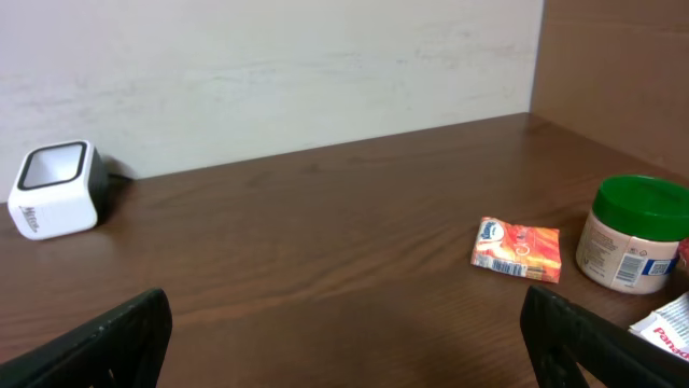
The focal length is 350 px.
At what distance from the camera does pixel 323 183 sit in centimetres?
51.9

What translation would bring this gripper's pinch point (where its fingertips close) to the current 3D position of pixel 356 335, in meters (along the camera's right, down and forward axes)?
(0.013, 0.083, 0.192)

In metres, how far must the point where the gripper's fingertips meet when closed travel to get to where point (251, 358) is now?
0.217

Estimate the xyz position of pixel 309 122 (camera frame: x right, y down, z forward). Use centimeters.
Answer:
(-5.5, -12.2, 60.6)

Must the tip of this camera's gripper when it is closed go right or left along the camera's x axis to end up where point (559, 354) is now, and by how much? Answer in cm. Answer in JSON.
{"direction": "right", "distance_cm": 5.2}

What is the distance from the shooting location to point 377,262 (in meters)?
0.362

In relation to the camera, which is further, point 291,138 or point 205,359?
point 291,138

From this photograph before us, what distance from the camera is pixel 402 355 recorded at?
0.268 meters

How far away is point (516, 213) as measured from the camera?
41.2cm

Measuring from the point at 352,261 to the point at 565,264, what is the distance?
8.17 inches

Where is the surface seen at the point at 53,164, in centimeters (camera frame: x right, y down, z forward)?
(-38.6, -3.8, 46.3)

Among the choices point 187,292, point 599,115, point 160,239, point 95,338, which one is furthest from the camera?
point 599,115

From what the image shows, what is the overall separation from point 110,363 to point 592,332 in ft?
0.318

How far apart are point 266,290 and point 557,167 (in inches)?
17.24

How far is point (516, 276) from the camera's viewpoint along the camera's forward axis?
1.076 feet

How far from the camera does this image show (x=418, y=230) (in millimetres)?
403

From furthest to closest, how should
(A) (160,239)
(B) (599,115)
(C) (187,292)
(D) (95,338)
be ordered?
1. (B) (599,115)
2. (A) (160,239)
3. (C) (187,292)
4. (D) (95,338)

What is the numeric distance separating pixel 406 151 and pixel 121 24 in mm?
457

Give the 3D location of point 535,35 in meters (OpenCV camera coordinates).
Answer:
(0.352, -0.286, 0.628)

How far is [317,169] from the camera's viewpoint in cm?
56.0

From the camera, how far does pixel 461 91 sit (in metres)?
0.647

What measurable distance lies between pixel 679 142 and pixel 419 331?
1.455ft

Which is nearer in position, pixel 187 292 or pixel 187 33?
pixel 187 292

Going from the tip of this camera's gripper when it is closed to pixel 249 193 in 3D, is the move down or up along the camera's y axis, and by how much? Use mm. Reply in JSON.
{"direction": "up", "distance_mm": 34}

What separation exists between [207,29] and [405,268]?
1.420ft

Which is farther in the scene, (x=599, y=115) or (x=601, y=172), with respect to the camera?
(x=599, y=115)

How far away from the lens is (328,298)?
32.4cm
